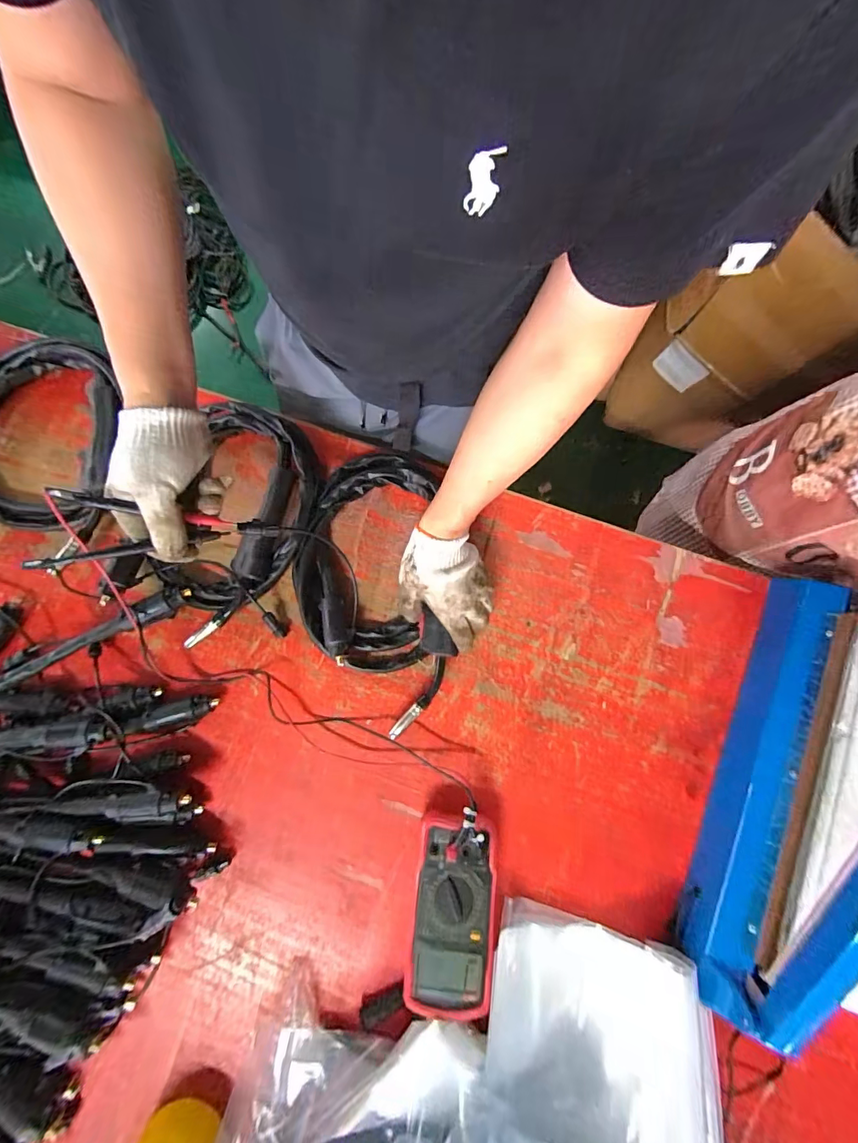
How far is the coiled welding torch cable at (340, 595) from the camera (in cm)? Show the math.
Opposite edges: (359, 454), (395, 739)
Real size ≈ 38.7 cm
Size in the image = √((395 − 359)² + (739 − 454)²) = 287 px
Focal length ≈ 430 px
Depth = focal length × real size / size in the image = 430 × 38.7 / 287 = 58.0 cm
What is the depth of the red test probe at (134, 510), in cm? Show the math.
Opposite edges: (48, 499), (236, 524)
Real size ≈ 17.3 cm
Size in the image = √((236 − 48)² + (524 − 499)²) = 190 px
Depth = focal length × real size / size in the image = 430 × 17.3 / 190 = 39.2 cm
